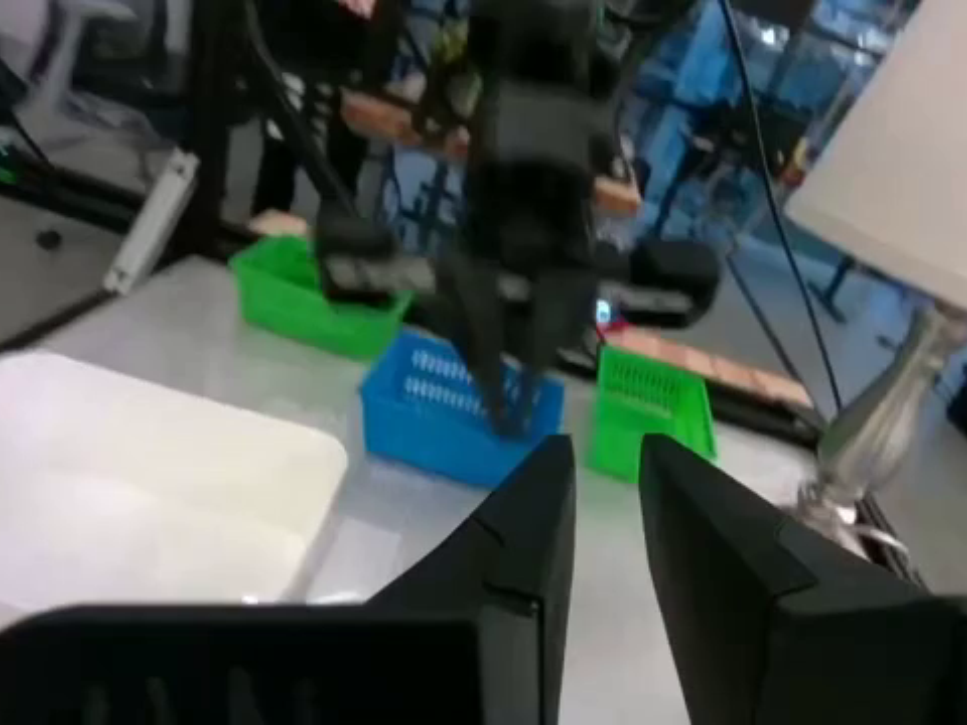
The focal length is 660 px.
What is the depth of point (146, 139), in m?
2.203
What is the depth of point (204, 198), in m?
0.677
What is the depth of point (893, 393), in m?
0.460
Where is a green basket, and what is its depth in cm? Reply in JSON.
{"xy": [289, 309], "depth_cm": 60.2}
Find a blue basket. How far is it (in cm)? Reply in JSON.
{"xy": [428, 429], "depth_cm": 49.1}
